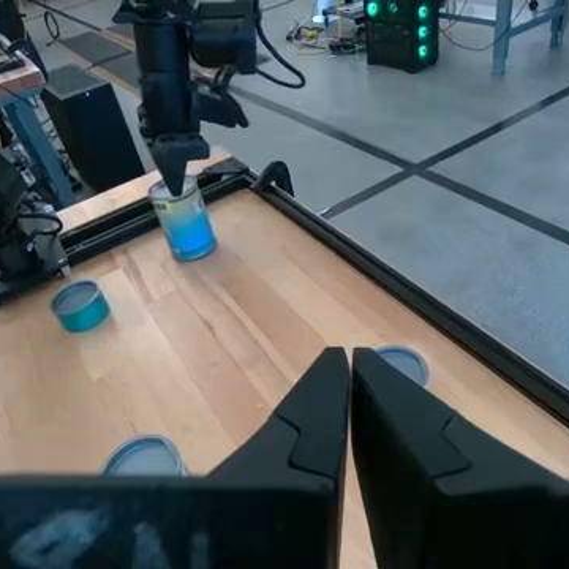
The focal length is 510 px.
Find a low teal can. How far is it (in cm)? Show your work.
Pixel: (79, 305)
Opposite edges: (57, 318), (102, 295)
Apparent span = √((102 − 57)² + (318 − 295)²) = 51 px
Real span ≈ 6.0 cm
Depth = focal length × real span ÷ apparent span = 510 × 6.0 ÷ 51 = 60.0 cm
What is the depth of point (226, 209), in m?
0.813
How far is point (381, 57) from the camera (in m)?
3.702
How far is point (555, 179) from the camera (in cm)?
229.1
